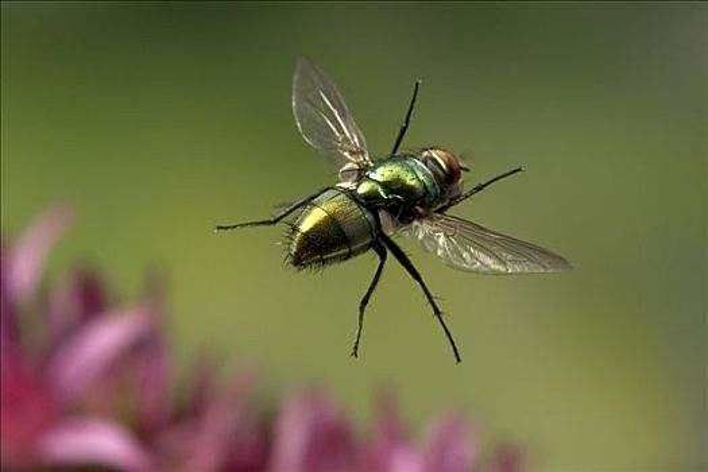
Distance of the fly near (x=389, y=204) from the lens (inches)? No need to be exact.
5 inches
